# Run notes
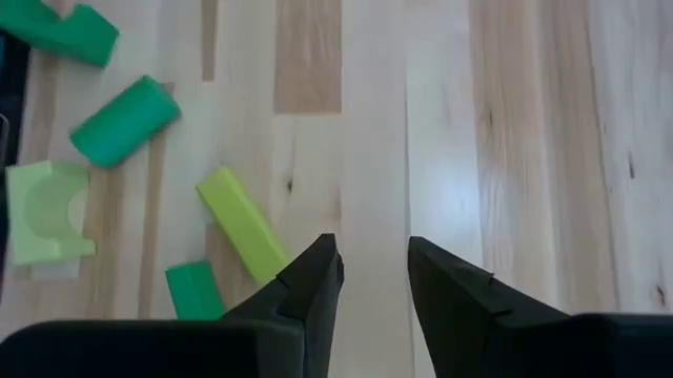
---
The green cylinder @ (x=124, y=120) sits 8.3 in from the camera.
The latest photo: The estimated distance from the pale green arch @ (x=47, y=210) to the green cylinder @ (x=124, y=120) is 3.0 in.
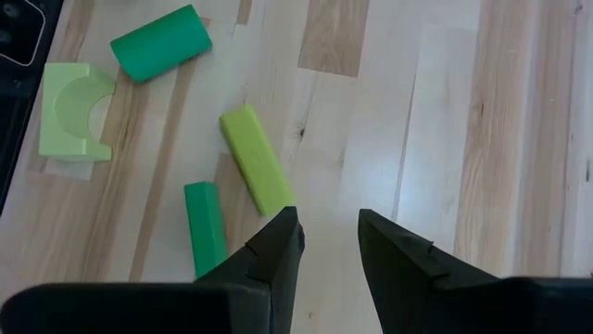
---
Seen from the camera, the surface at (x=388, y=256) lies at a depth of 3.0 in.
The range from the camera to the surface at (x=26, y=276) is 8.0 in.
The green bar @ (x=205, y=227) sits 7.2 in from the camera.
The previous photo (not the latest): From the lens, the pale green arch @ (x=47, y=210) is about 8.4 in away.
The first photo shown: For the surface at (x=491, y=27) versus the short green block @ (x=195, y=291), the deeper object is the surface at (x=491, y=27).
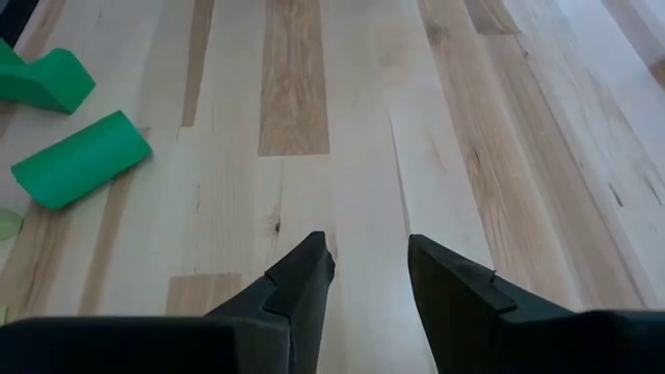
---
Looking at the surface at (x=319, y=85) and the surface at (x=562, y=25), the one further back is the surface at (x=562, y=25).
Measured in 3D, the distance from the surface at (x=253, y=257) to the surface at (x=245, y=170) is 2.2 in.
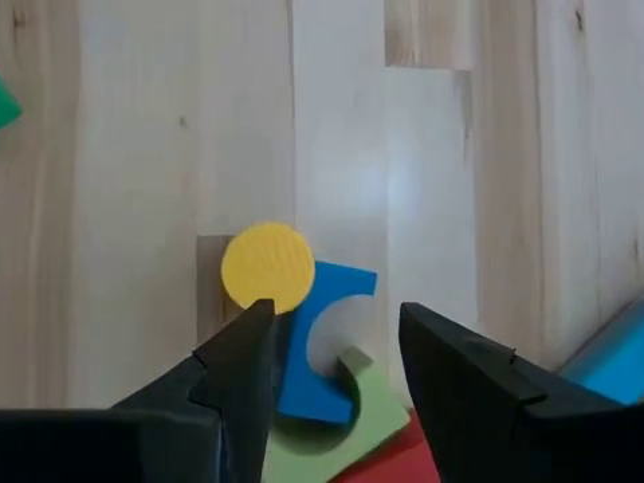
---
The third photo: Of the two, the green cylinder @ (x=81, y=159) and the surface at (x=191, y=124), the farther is the surface at (x=191, y=124).
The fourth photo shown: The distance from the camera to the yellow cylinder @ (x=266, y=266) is 5.3 in.
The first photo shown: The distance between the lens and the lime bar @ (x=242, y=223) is 8.2 in.
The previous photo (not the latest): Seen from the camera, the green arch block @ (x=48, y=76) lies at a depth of 8.0 in.
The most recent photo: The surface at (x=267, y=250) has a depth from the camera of 5.3 in.
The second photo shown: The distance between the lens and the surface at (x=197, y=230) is 7.2 in.
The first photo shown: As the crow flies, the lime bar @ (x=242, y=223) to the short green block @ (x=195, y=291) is 1.8 in.
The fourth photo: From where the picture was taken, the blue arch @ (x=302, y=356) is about 6.6 in away.
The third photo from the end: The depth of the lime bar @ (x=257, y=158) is 8.0 in.
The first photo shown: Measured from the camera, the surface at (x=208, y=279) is 8.2 in away.
